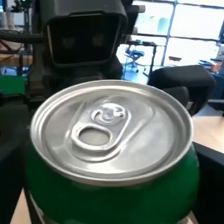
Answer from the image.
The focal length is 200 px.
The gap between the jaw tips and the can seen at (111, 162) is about 0.043 m.
